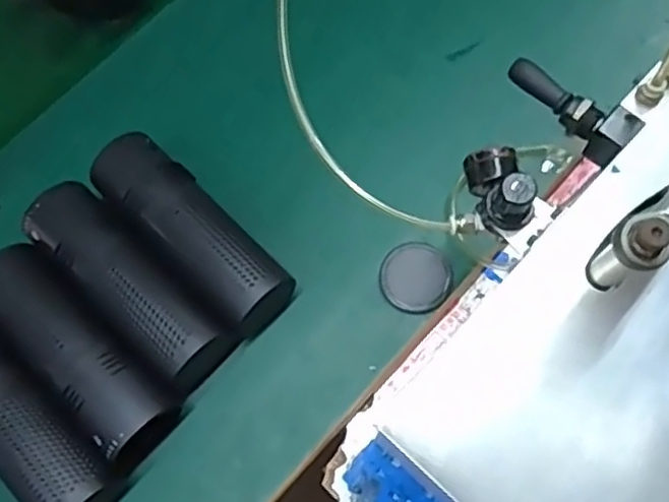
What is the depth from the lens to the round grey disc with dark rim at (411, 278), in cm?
47.2
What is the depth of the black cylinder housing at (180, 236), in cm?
47.5
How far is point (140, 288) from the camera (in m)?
0.430
